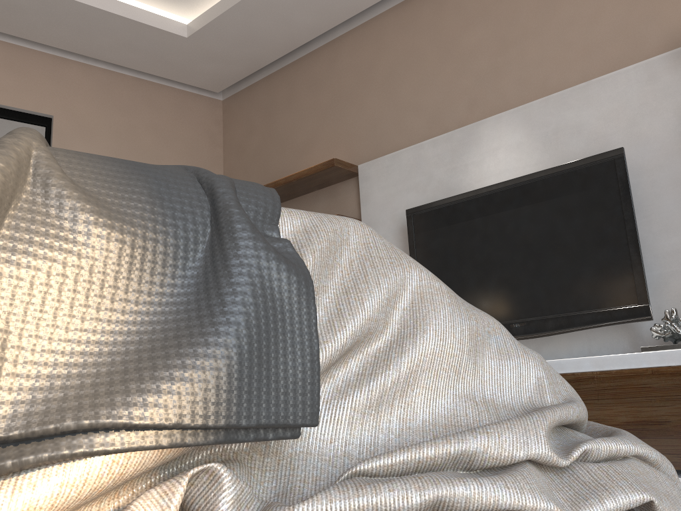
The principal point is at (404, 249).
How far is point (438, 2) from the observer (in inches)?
128

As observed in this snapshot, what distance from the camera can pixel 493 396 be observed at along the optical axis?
609 mm

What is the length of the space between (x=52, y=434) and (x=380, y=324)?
0.99 feet

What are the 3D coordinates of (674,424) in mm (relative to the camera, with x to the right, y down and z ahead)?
(858, 557, 1861)

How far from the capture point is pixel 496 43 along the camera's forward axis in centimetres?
298

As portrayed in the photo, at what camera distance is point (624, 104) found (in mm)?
2495

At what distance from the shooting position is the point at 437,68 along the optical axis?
3.19m

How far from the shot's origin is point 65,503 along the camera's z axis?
35 centimetres

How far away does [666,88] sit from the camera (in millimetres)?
2397

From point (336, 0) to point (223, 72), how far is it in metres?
1.10

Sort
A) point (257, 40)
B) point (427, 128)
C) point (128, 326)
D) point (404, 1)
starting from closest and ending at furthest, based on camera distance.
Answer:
point (128, 326)
point (427, 128)
point (404, 1)
point (257, 40)

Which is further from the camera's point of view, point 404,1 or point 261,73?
point 261,73

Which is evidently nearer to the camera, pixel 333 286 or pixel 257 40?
pixel 333 286

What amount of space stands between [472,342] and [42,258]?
1.32 feet

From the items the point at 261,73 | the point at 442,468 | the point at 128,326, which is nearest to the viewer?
the point at 128,326

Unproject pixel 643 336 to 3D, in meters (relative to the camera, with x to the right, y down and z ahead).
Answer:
(0.95, 0.35, 2.34)

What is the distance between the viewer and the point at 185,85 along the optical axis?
4.23 meters

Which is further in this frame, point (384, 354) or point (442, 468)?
point (384, 354)

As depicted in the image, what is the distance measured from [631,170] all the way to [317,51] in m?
2.25

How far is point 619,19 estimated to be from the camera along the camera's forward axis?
8.53ft

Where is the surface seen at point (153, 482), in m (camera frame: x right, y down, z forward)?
(-0.18, 0.17, 0.43)

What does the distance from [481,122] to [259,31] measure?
160 centimetres

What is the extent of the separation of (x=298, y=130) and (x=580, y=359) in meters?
2.49
